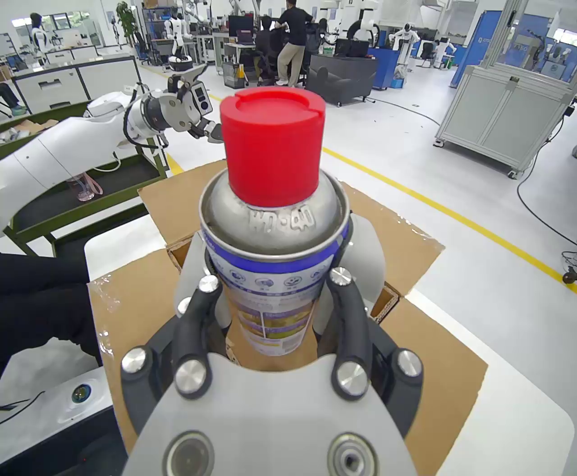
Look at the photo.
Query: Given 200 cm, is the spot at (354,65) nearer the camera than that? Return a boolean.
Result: false
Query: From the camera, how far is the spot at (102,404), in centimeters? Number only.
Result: 50.4
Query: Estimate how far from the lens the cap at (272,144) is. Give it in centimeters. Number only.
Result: 5.9
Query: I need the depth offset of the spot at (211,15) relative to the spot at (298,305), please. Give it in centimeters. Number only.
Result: 407.3
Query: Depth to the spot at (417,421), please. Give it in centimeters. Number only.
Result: 19.8
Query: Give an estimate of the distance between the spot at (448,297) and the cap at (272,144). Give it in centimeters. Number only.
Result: 143.9
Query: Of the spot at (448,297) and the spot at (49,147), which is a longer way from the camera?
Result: spot at (448,297)
